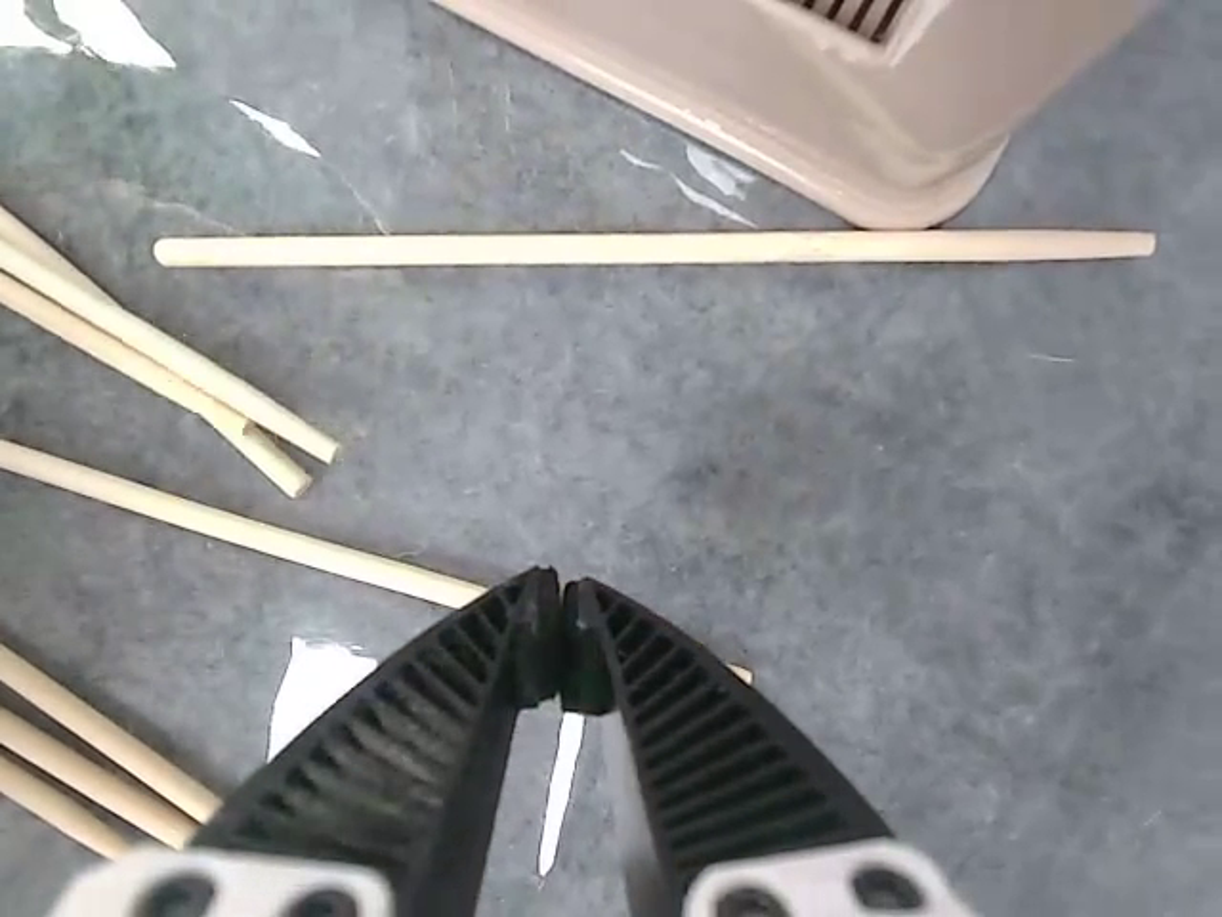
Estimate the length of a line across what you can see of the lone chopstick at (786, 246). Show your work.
Actual size ≈ 19.9 cm
Opposite edges: (153, 252), (1154, 244)
Apparent size = √((1154 − 153)² + (252 − 244)²) = 1001 px
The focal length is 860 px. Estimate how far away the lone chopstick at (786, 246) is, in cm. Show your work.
Distance from the camera = focal length × actual size ÷ apparent size = 860 × 19.9 ÷ 1001 = 17.1 cm
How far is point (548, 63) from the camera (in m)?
0.175
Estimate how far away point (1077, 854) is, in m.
0.167
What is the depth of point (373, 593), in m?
0.181
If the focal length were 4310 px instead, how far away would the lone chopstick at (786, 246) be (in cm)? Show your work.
Distance from the camera = focal length × actual size ÷ apparent size = 4310 × 19.9 ÷ 1001 = 85.7 cm
